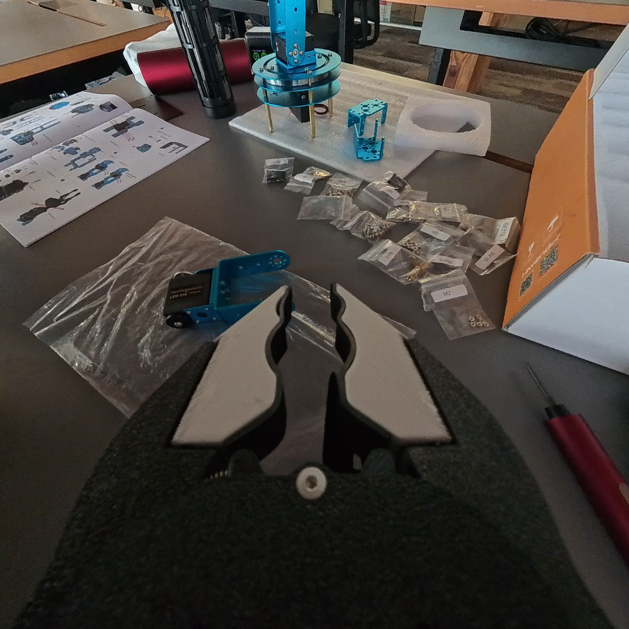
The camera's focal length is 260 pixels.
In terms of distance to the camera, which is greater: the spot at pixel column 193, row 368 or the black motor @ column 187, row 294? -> The black motor @ column 187, row 294
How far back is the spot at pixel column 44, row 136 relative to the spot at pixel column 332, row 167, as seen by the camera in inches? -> About 3.1 inches
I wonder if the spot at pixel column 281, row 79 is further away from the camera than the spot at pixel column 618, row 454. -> Yes
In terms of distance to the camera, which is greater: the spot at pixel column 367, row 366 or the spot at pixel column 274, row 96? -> The spot at pixel column 274, row 96
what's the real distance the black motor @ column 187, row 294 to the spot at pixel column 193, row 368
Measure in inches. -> About 6.6 inches
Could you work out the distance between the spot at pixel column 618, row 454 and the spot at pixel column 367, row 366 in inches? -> About 8.0 inches
